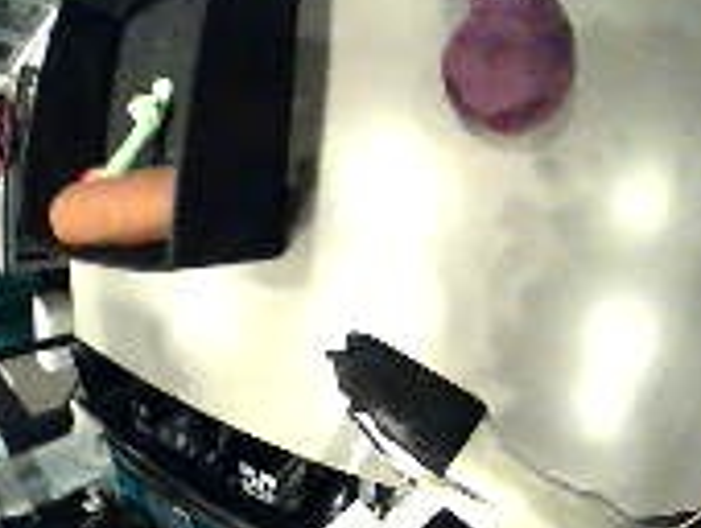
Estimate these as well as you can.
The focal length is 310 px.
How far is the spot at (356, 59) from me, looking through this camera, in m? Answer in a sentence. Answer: The range from the camera to the spot at (356, 59) is 0.257 m.
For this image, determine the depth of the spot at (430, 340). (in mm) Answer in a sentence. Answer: Seen from the camera, the spot at (430, 340) lies at a depth of 258 mm.
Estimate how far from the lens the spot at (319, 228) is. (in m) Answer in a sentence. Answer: The distance from the camera to the spot at (319, 228) is 0.285 m.
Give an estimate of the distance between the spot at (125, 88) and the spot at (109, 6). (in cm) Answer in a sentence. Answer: The Euclidean distance from the spot at (125, 88) to the spot at (109, 6) measures 15.7 cm.
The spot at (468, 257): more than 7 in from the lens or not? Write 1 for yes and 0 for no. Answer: 1
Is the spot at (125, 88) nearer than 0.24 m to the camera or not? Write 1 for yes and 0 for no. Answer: 0
